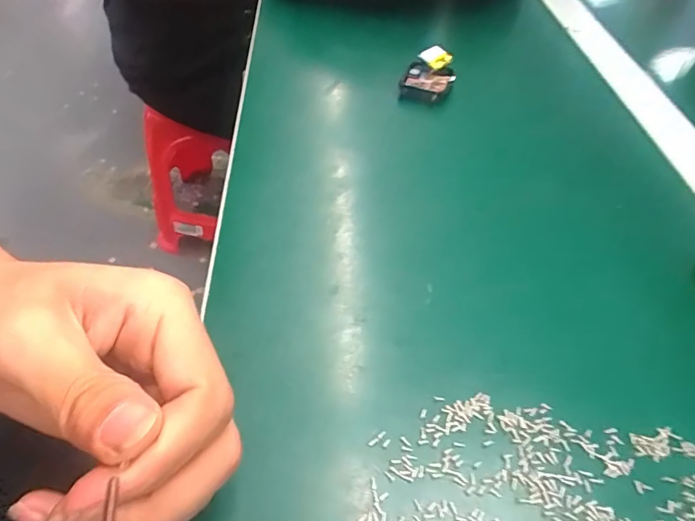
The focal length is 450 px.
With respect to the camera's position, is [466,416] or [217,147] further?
[217,147]

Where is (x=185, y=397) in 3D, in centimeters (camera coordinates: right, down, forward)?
(-4.5, 3.8, 12.1)

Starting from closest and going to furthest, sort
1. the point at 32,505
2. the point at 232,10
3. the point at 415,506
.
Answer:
1. the point at 32,505
2. the point at 415,506
3. the point at 232,10

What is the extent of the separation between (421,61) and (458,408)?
282mm

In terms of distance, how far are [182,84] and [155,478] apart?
713mm

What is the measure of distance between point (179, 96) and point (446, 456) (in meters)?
0.714

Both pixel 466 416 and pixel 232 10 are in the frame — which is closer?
pixel 466 416

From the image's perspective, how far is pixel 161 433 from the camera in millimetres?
113

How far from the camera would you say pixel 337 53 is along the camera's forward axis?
1.296 ft

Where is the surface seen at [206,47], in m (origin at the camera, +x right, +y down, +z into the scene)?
(-0.202, -0.305, 0.627)

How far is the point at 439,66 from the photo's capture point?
1.196 feet

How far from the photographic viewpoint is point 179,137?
902 millimetres

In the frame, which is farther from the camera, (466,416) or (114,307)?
(466,416)

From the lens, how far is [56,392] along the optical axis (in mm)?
117

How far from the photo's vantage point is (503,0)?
45.1cm

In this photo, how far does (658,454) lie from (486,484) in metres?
0.075

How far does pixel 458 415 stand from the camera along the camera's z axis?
195mm

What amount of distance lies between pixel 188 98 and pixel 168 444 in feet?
2.319

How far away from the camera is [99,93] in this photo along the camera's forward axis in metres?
1.443

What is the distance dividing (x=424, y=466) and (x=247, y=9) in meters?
0.544

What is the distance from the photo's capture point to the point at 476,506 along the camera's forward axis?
0.173 m

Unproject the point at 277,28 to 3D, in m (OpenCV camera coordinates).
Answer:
(-0.071, -0.233, 0.445)

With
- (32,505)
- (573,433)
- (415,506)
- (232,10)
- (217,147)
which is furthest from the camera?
(217,147)
